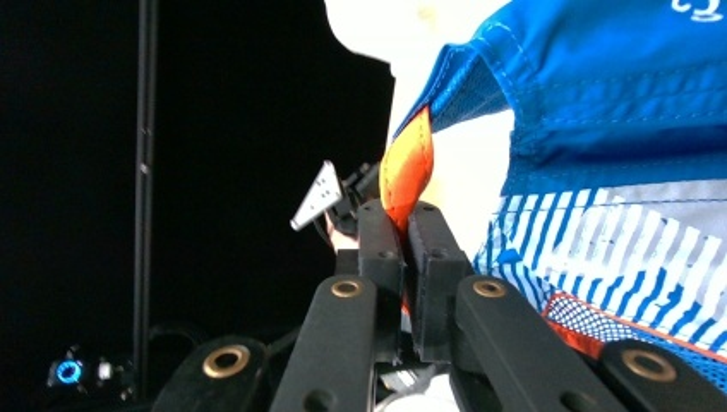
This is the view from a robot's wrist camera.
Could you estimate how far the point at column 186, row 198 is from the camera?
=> 112.6 centimetres
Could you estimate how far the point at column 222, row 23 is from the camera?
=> 105.8 centimetres
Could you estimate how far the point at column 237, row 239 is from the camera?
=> 124.0 centimetres
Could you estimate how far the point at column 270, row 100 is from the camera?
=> 117.3 centimetres
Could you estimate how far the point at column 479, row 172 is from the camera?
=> 45.9 centimetres
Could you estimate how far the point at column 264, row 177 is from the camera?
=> 123.0 centimetres
